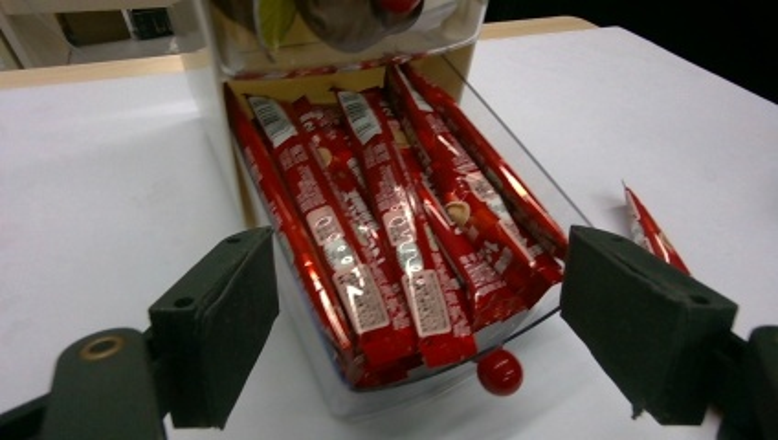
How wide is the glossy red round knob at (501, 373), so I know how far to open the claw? About 0.7 inches, judging by the image.
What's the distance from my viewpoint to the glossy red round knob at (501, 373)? Roughly 5.8 inches from the viewpoint.
